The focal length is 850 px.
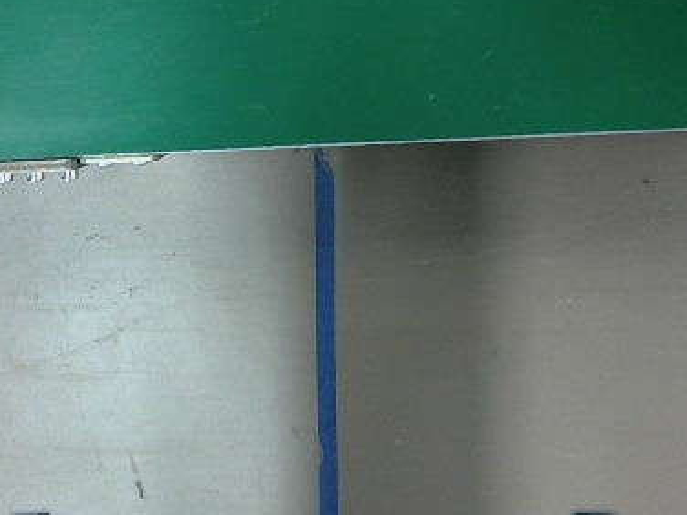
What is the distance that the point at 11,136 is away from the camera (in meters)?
0.342

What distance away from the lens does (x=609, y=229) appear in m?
0.444

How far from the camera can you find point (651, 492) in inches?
18.75

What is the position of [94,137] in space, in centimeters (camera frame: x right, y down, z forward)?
(-10.4, -5.0, 34.5)

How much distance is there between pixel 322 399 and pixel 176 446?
8.2cm

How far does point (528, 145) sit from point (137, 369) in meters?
0.231

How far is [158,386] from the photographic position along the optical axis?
44.2 cm

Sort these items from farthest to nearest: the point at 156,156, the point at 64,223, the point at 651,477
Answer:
the point at 651,477 > the point at 64,223 > the point at 156,156

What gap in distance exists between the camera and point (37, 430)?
1.449 feet

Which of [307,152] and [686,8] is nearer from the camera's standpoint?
[686,8]

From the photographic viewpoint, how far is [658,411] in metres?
0.467

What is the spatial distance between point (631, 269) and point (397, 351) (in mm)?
125

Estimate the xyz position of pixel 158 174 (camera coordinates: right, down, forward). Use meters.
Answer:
(-0.093, -0.042, 0.419)

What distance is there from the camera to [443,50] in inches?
13.79

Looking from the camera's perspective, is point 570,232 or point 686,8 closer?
point 686,8

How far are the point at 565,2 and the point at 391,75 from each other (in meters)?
0.075

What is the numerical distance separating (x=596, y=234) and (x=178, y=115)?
224 mm

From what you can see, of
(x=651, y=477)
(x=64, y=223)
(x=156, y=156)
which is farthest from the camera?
(x=651, y=477)

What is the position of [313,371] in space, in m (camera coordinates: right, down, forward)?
(-0.016, 0.060, 0.447)

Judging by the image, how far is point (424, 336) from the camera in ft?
1.471

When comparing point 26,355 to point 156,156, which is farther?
point 26,355

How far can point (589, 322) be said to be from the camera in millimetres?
454
